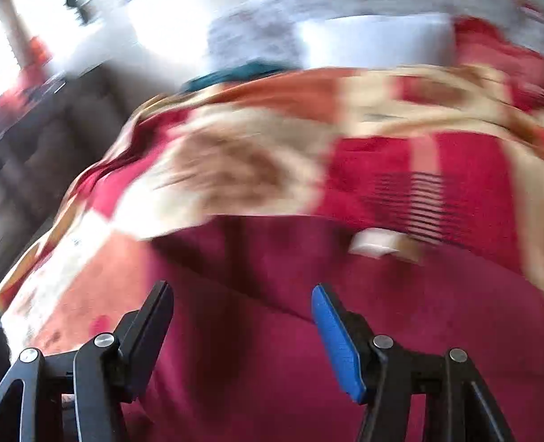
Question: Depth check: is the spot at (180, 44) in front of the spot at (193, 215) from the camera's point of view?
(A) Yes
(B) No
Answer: B

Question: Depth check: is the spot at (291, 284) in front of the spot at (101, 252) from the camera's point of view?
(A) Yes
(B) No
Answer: A

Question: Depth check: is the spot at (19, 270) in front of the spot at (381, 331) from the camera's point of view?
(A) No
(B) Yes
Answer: A

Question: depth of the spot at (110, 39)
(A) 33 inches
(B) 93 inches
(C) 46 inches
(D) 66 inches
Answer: C

